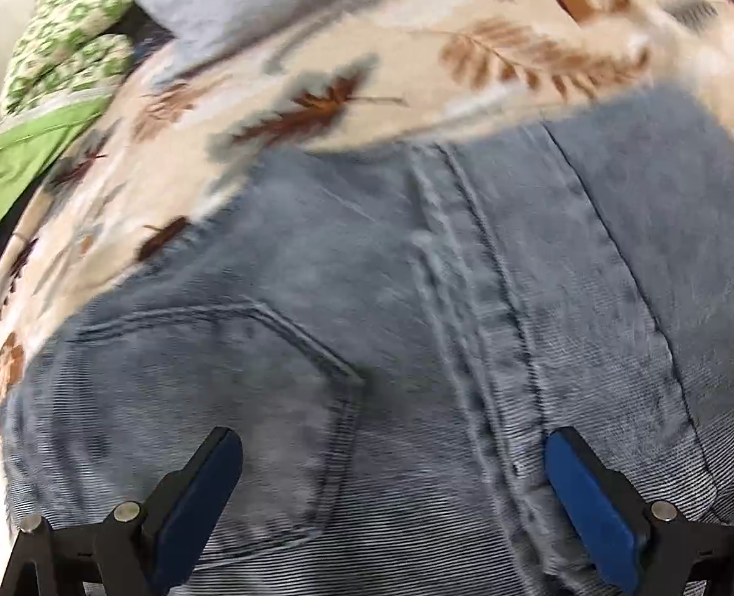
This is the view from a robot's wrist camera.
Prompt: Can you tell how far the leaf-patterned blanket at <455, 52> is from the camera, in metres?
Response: 0.236 m

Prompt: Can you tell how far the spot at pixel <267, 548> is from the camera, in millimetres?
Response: 113 mm

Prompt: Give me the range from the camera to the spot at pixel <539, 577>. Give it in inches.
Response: 3.4 in

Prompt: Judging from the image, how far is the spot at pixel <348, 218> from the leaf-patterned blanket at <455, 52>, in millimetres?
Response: 181 mm

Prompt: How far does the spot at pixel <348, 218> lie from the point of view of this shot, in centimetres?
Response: 16.3 cm

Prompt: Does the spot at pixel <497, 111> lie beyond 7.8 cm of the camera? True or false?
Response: true

